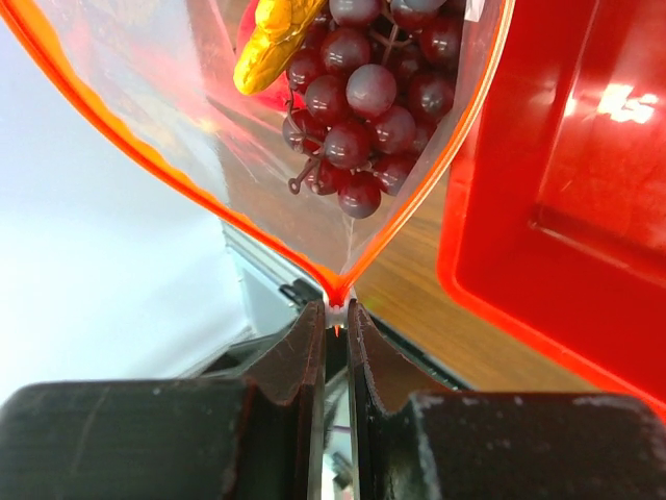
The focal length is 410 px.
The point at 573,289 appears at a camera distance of 22 cm.
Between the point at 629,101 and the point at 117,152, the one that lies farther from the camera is the point at 117,152.
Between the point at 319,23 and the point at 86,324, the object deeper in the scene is the point at 86,324.
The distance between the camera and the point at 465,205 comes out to 20 cm.
